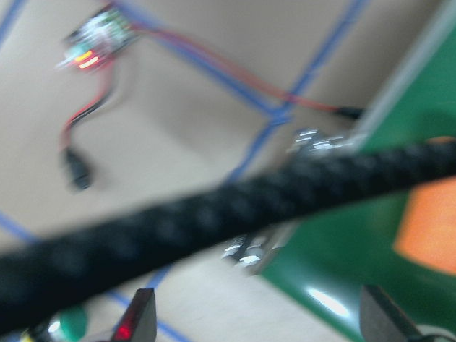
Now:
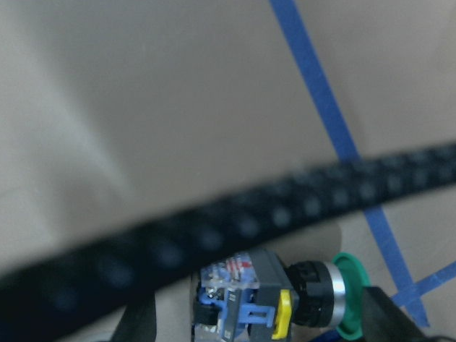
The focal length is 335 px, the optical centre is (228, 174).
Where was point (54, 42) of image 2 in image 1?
out of view
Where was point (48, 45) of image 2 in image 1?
out of view
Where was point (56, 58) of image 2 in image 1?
out of view
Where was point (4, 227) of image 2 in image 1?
out of view
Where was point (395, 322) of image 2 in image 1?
on the gripper
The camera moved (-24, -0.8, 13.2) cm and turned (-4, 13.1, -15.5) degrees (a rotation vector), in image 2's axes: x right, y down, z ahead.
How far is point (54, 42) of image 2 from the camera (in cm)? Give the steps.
Match in image 1: out of view, so can't triangulate
Estimated depth ≈ 13.6 cm
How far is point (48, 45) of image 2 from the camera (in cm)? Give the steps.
Match in image 1: out of view, so can't triangulate
Estimated depth ≈ 13.6 cm
